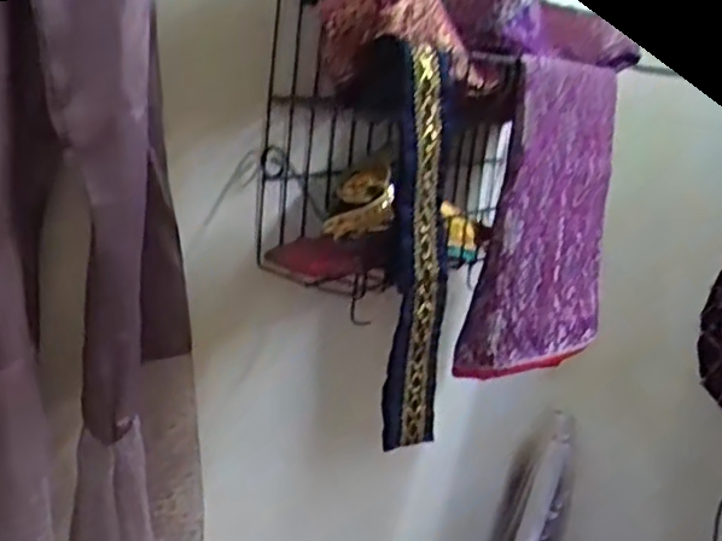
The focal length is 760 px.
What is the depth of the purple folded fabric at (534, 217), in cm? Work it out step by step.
Opposite edges: (589, 64), (519, 372)
Actual size ≈ 32.6 cm
Size in the image = √((589 − 519)² + (372 − 64)²) = 316 px
Depth = focal length × actual size ÷ size in the image = 760 × 32.6 ÷ 316 = 78.4 cm
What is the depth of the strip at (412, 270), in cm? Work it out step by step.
Opposite edges: (431, 47), (410, 445)
Actual size ≈ 30.6 cm
Size in the image = √((431 − 410)² + (445 − 47)²) = 399 px
Depth = focal length × actual size ÷ size in the image = 760 × 30.6 ÷ 399 = 58.3 cm
